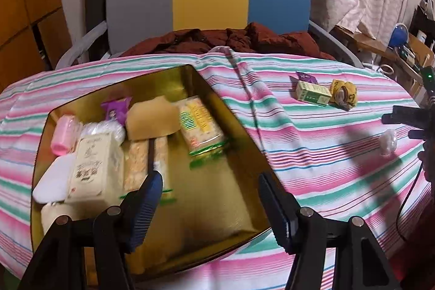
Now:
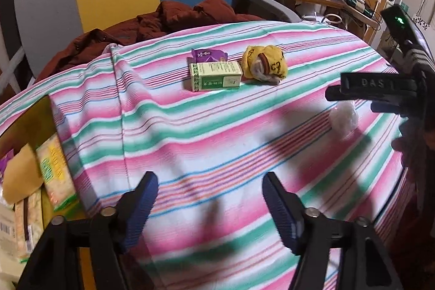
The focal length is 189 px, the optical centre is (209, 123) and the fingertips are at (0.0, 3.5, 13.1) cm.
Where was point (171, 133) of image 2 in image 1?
[290, 121]
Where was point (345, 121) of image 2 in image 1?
[388, 143]
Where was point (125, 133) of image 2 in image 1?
[256, 113]
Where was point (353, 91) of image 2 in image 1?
[398, 117]
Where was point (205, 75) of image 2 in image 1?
[310, 90]
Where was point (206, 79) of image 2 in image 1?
[309, 94]
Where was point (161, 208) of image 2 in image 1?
[284, 166]
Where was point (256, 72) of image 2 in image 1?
[339, 98]
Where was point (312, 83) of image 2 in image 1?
[369, 116]
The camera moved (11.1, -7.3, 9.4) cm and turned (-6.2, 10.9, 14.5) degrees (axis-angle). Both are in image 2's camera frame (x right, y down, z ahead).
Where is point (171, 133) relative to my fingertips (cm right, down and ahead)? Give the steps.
In image 1: (290, 121)
Lens distortion: too large to triangulate
Depth ~ 21.2 cm
Right of the camera = (x - centre x) * depth / focal length = (171 - 209) * 21.2 / 189 = -4.3 cm
Down from the camera = (y - centre y) * depth / focal length = (133 - 123) * 21.2 / 189 = 1.1 cm
Offset = (right, down, depth) - fingertips = (-4.3, 1.1, 21.2) - (0.0, 3.5, 13.1) = (-4.3, -2.4, 8.1) cm
Is that point where the fingertips would close? no
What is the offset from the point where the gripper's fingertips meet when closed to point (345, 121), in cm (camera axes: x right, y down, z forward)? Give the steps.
In image 1: (388, 143)
Lens distortion: too large to triangulate
Depth ~ 21.3 cm
Right of the camera ~ 18.9 cm
Down from the camera ~ -0.3 cm
Offset = (right, down, depth) - fingertips = (18.9, -0.3, 21.3) - (0.0, 3.5, 13.1) = (18.9, -3.8, 8.2) cm
Is that point where the fingertips would close? no
